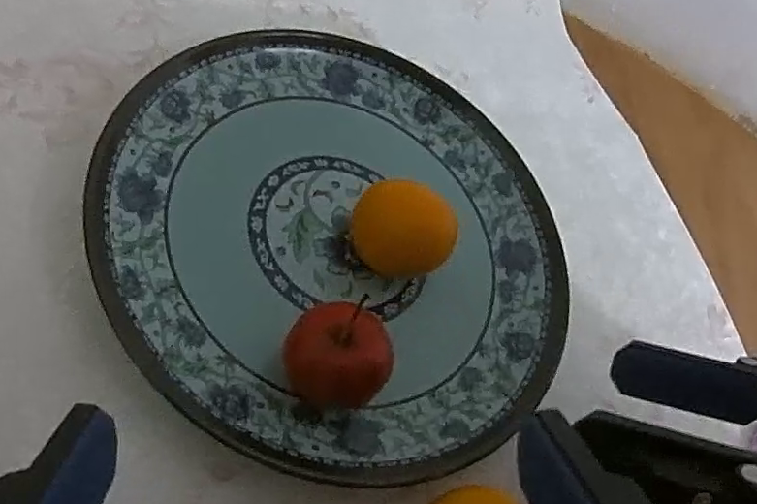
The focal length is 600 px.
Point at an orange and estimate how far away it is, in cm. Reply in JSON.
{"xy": [402, 228], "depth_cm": 19.3}
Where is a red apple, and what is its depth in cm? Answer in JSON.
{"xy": [336, 354], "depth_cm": 16.1}
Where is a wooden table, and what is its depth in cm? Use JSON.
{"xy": [708, 136], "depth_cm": 37.5}
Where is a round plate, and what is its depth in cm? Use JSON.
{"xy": [145, 136], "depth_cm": 19.6}
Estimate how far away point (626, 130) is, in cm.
32.4
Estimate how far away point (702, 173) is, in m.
0.344
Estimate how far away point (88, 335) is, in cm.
17.1
